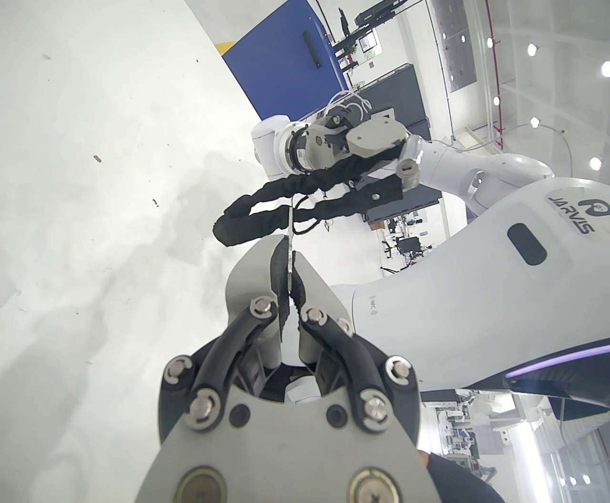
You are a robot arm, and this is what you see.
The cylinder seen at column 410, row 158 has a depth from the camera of 19 centimeters.
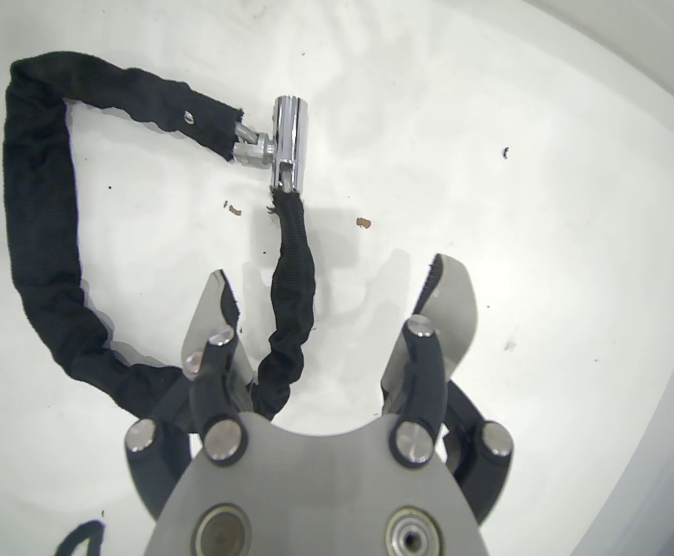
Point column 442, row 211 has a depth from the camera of 16 centimeters.
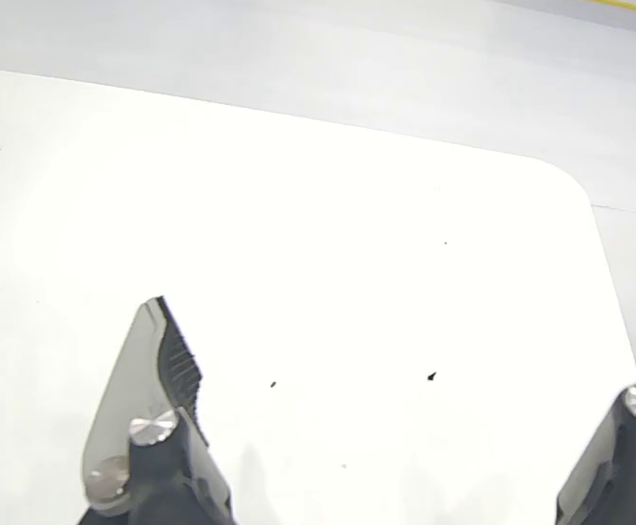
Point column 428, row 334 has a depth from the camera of 29 centimeters.
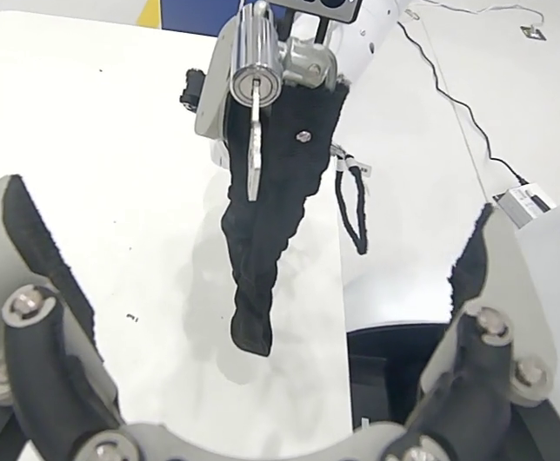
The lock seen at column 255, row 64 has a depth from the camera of 14 centimeters.
